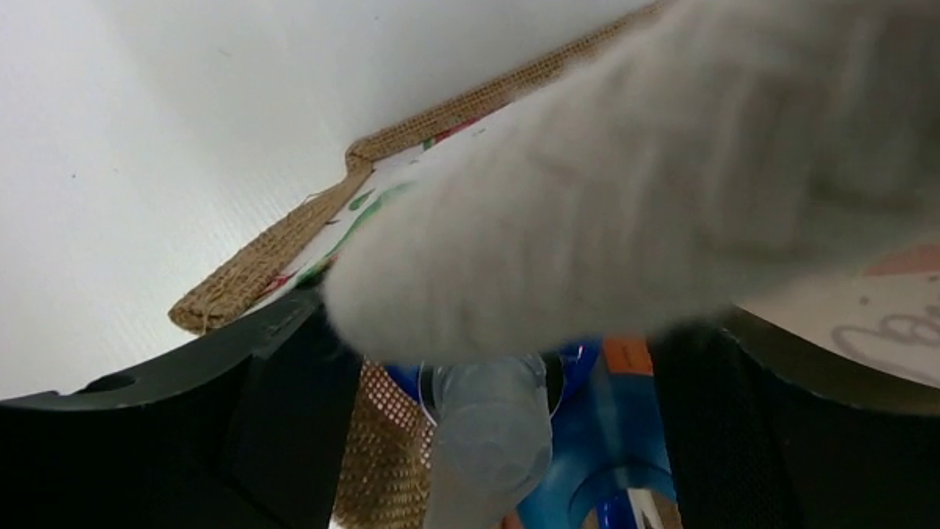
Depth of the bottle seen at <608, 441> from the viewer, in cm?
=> I'd estimate 13.8 cm.
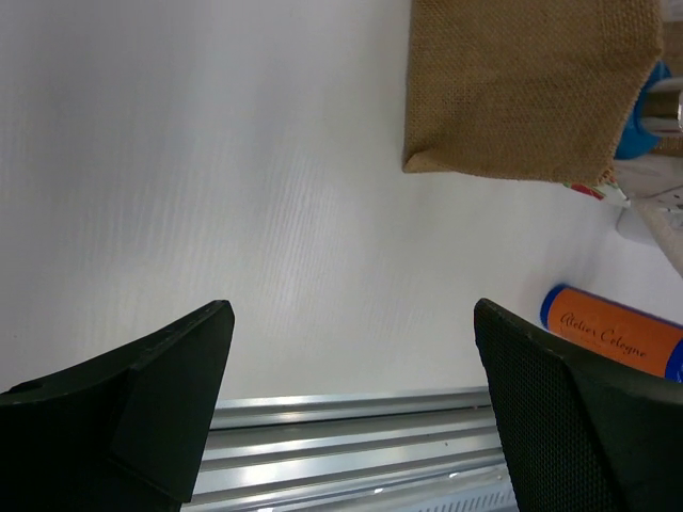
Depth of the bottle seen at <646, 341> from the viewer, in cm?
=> I'd estimate 36.4 cm.
